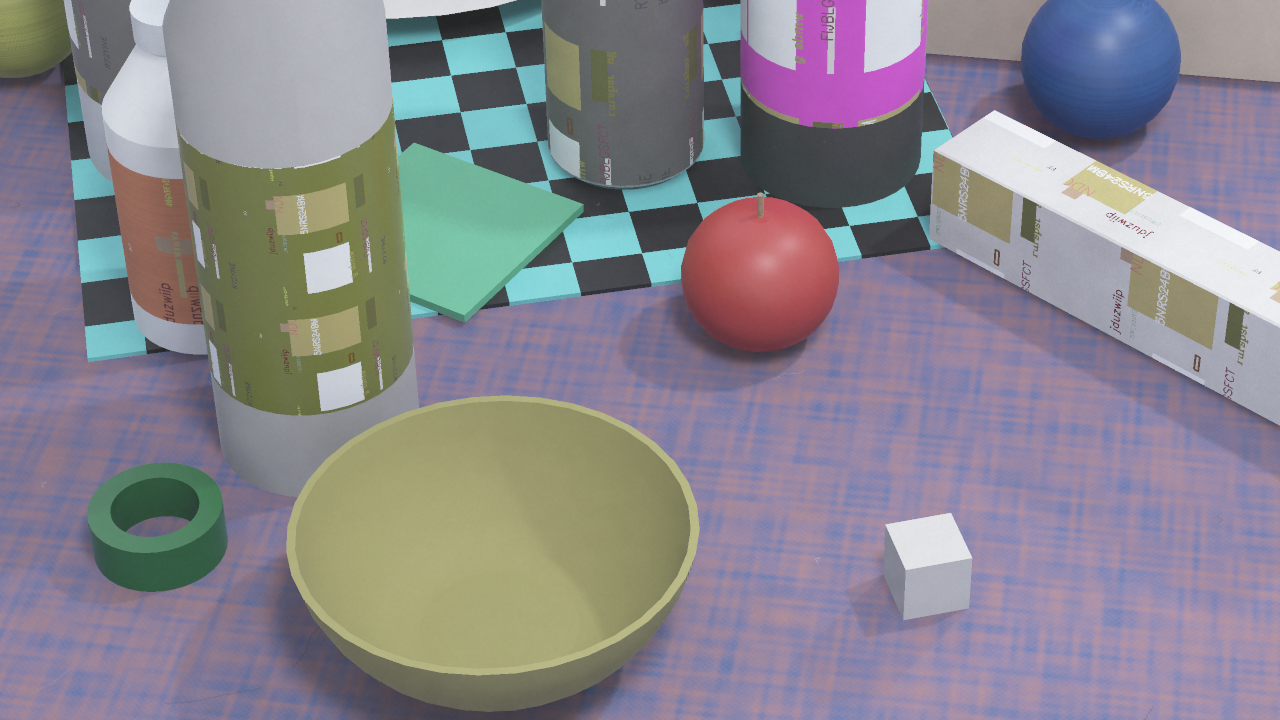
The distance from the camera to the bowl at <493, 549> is 110.8 cm.
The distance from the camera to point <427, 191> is 127.8 cm.
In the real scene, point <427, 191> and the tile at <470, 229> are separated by 3.3 cm, point to point.
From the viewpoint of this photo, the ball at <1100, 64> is 126.2 cm away.
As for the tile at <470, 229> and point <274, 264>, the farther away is the tile at <470, 229>.
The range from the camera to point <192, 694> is 106.2 cm.
